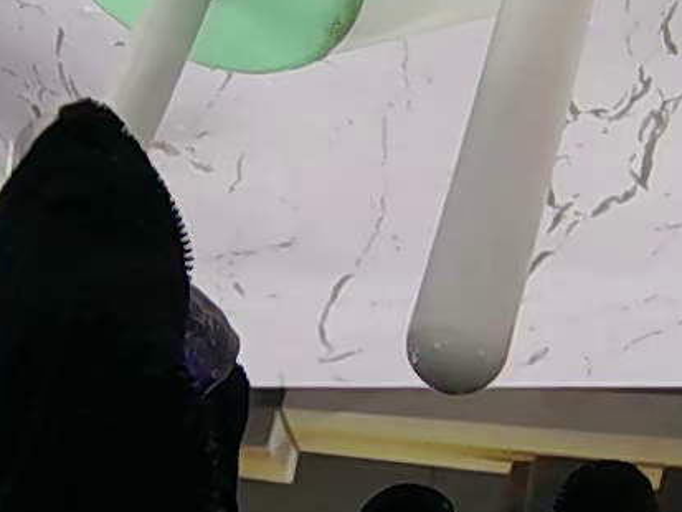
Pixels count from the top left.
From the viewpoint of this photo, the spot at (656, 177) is 26.0cm away.
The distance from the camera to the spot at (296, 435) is 82.9cm.
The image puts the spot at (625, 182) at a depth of 26.6cm.
